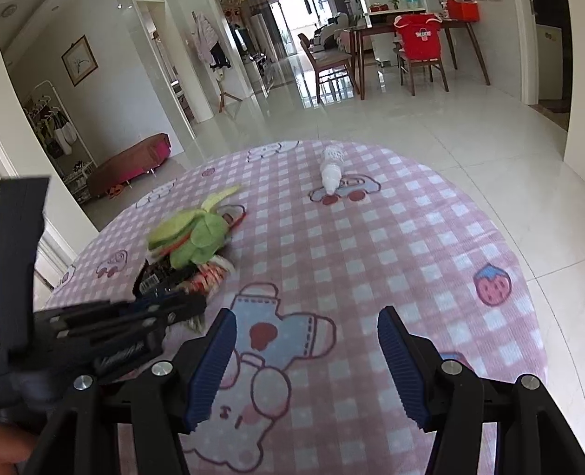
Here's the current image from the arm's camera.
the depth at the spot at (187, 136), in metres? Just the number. 3.21
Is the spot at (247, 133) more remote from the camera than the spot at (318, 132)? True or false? True.
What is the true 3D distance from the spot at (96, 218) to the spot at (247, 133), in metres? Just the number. 1.95
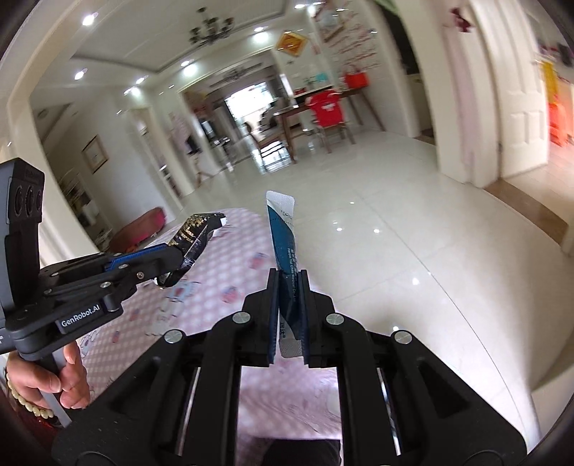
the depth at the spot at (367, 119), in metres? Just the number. 3.26
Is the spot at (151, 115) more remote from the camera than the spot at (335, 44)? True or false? True.
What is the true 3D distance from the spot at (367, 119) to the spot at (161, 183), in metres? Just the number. 3.59
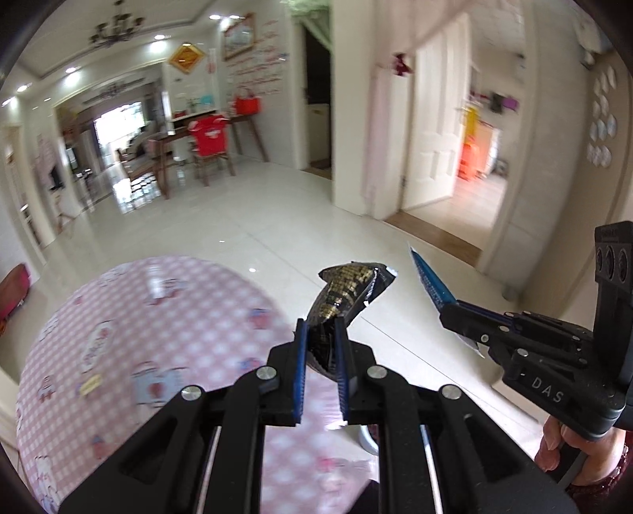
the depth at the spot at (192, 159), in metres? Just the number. 3.45
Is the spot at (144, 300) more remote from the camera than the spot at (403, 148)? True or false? False.
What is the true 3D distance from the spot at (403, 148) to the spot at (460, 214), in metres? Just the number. 0.91
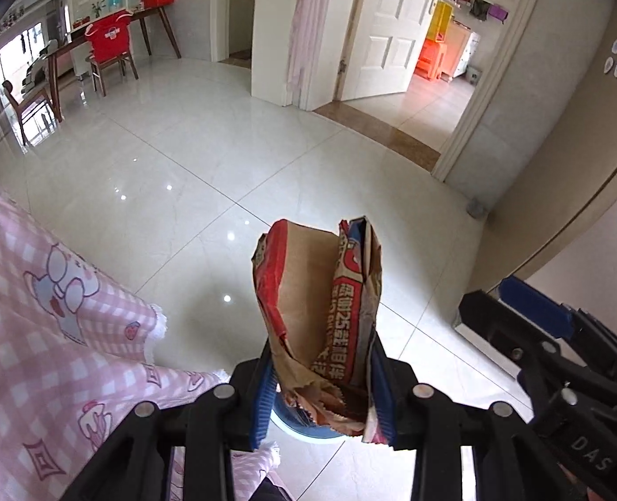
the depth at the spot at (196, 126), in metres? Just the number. 1.38
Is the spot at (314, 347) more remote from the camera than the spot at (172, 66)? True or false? False.
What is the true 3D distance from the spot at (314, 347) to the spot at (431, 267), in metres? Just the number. 1.02
